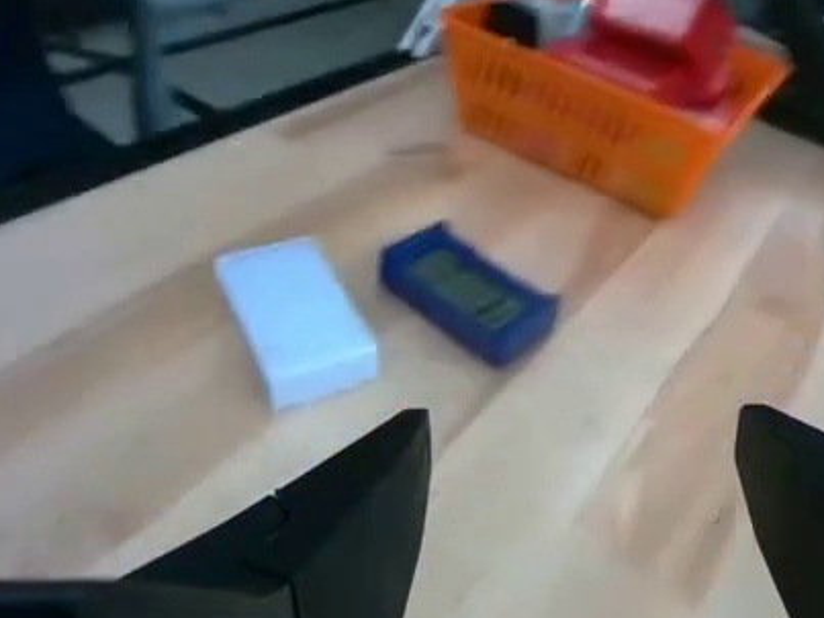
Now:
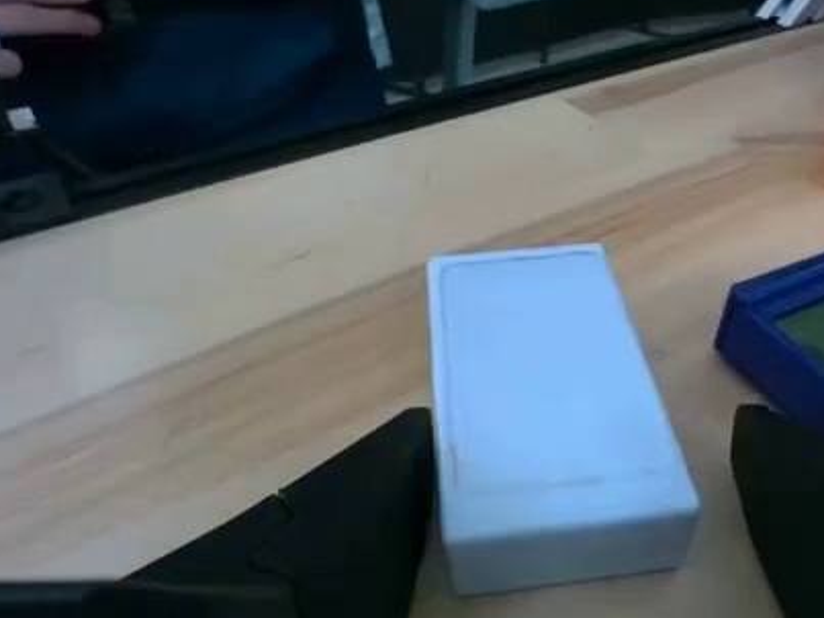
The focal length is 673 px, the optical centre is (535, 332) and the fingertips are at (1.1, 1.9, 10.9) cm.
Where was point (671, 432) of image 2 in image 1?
[362, 320]
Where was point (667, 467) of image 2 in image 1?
[360, 335]
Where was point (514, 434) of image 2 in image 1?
[288, 334]
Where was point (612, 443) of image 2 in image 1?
[335, 329]
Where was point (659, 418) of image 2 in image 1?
[354, 315]
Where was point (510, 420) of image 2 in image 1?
[284, 328]
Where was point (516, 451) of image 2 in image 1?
[291, 340]
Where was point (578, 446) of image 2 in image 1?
[320, 334]
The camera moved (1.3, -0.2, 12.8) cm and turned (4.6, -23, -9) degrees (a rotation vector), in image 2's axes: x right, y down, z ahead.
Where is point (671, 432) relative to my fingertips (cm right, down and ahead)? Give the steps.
In image 1: (362, 320)
Lens distortion: small
Without the rotation = (362, 320) rotated by (-4.6, 23, 9) degrees = (635, 369)
Parallax in y = 369 − 432 = -63 px
Pixels from centre = 369 − 332 = 37 px
Depth = (focal length × move down − pixels from centre × move ahead) / parallax = (673 × (-0.2) − 37 × 12.8) / (-63) = (-134.6 − 473.6) / (-63) = -608.2 / (-63) = 9.7 cm
Right of the camera = (x − centre x) × depth / focal length = (671 − 535) × 9.7 / 673 = 2.0 cm
Down from the camera = (y − centre y) × depth / focal length = (432 − 332) × 9.7 / 673 = 1.4 cm
From the fingertips = (right, down, depth) − fingertips = (2.0, 1.4, 9.7) − (1.1, 1.9, 10.9) = (0.9, -0.5, -1.2) cm
Between the fingers? yes
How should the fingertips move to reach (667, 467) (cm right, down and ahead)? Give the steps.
In image 1: (360, 335)
Lens distortion: small
Without the rotation = (360, 335) rotated by (-4.6, 23, 9) degrees = (631, 383)
Parallax in y = 383 − 467 = -84 px
Pixels from centre = 383 − 332 = 51 px
Depth = (focal length × move down − pixels from centre × move ahead) / parallax = (673 × (-0.2) − 51 × 12.8) / (-84) = (-134.6 − 652.8) / (-84) = -787.4 / (-84) = 9.4 cm
Right of the camera = (x − centre x) × depth / focal length = (667 − 535) × 9.4 / 673 = 1.8 cm
Down from the camera = (y − centre y) × depth / focal length = (467 − 332) × 9.4 / 673 = 1.9 cm
From the fingertips = (right, down, depth) − fingertips = (1.8, 1.9, 9.4) − (1.1, 1.9, 10.9) = (0.7, 0.0, -1.5) cm
Between the fingers? yes
